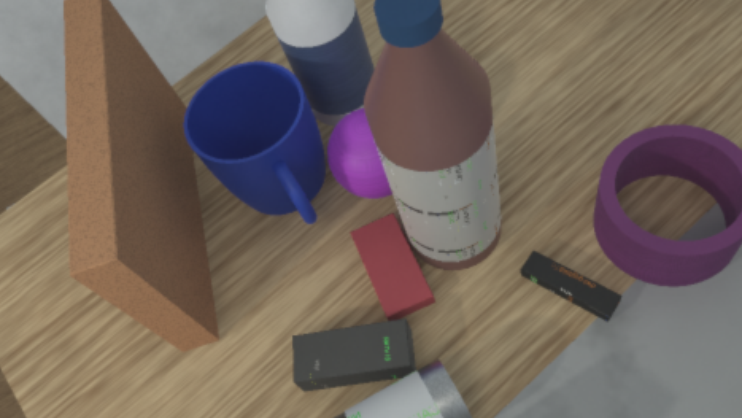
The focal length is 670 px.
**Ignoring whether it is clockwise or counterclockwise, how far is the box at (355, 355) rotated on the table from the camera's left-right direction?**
4 degrees

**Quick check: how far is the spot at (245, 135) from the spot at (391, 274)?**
17 centimetres

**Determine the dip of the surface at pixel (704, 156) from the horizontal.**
90 degrees

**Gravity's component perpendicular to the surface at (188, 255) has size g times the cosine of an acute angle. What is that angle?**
90 degrees

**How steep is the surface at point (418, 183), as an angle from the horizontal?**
90 degrees

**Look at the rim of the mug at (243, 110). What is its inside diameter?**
8 centimetres

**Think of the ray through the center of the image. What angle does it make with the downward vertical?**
32 degrees

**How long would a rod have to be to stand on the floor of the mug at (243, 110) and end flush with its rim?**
8 centimetres

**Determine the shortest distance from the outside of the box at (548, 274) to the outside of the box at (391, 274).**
6 centimetres

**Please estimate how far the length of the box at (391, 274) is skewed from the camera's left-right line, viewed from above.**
69 degrees

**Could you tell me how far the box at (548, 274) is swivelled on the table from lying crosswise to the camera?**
36 degrees

